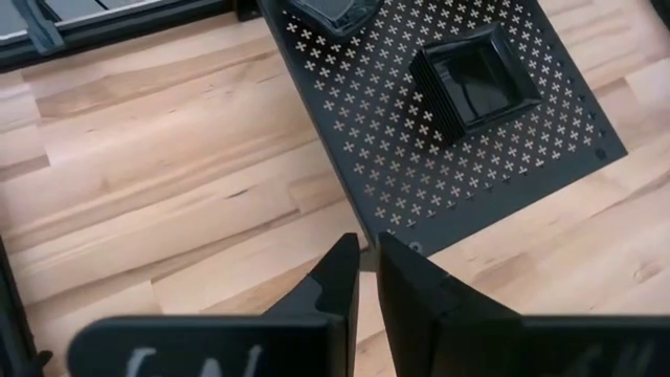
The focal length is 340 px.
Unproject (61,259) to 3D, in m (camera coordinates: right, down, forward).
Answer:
(-0.254, 0.062, 0.308)

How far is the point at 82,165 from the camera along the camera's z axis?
327mm

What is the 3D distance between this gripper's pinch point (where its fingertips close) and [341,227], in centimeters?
24.4

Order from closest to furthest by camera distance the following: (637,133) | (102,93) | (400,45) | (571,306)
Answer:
(400,45) < (102,93) < (571,306) < (637,133)

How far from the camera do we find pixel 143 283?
0.314 m

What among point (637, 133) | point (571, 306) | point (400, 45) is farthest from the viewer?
point (637, 133)

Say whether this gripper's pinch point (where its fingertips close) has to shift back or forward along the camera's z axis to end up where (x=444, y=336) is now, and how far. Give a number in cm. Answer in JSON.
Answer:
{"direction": "back", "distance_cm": 5.6}

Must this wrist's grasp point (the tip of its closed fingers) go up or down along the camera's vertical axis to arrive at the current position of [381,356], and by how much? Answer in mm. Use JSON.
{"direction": "down", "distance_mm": 143}

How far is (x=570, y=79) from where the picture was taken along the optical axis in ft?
0.886

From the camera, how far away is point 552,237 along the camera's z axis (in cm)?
38.7

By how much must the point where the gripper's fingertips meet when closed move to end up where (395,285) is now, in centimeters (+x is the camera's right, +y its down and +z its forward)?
(0.3, 0.3, -3.0)

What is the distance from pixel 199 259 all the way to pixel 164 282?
0.037 metres

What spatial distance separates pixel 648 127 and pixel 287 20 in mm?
489

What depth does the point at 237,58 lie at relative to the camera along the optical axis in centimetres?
37.5

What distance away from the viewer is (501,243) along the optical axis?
37.6 centimetres

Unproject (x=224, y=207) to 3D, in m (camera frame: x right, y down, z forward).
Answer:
(-0.113, 0.016, 0.339)

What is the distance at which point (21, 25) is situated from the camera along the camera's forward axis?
1.066ft

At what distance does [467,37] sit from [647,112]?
393 millimetres

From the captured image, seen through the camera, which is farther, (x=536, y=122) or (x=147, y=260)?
(x=147, y=260)

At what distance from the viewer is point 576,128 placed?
25.9 cm

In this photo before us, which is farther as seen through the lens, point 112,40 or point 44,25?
point 112,40

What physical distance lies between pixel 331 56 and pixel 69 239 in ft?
0.957

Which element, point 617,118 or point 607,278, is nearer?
point 607,278

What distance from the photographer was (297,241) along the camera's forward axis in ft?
1.126

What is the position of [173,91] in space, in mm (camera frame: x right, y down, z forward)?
(-174, -106, 356)

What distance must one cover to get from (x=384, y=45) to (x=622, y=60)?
41.7cm

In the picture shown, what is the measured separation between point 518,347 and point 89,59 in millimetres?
447
